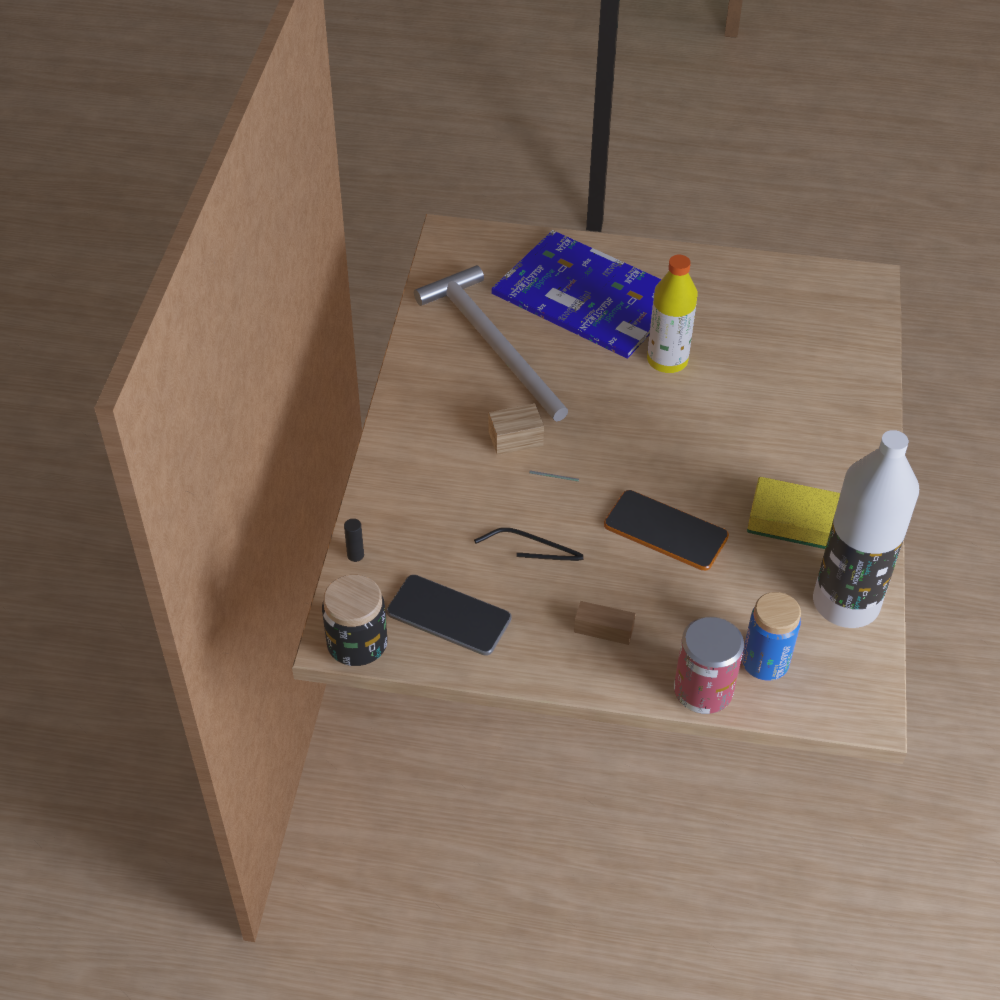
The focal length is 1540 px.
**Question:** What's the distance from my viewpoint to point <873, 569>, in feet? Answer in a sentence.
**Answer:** It's about 6.2 feet away.

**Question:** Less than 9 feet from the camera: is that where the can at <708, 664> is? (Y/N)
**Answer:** Y

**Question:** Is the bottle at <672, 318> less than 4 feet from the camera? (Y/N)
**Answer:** N

